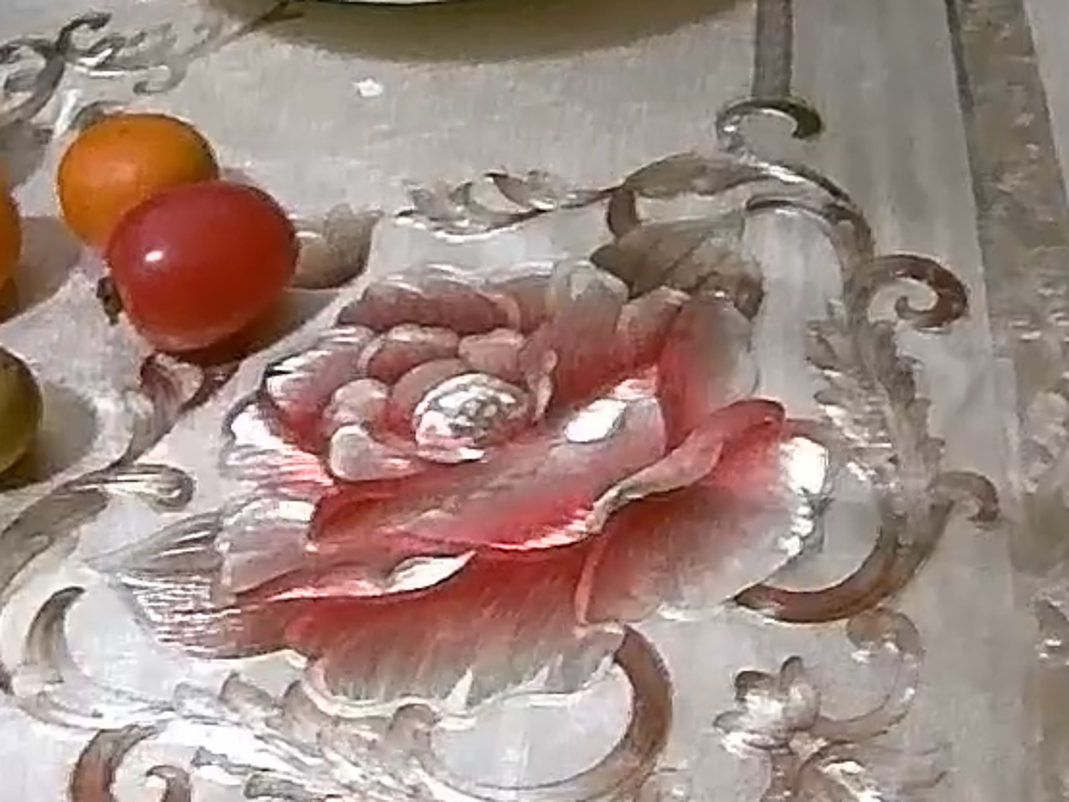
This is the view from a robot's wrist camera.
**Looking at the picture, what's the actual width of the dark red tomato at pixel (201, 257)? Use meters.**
0.032m

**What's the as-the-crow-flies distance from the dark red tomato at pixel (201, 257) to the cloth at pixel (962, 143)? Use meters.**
0.156m

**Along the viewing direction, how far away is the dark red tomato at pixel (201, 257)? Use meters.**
0.240m

